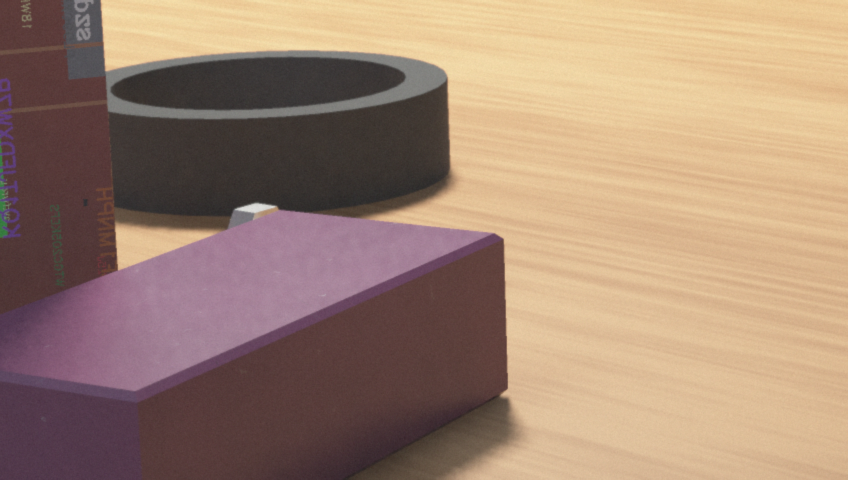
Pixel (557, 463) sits 445 mm from the camera.
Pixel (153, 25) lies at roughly 930 mm from the camera.
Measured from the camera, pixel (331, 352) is 430 mm away.
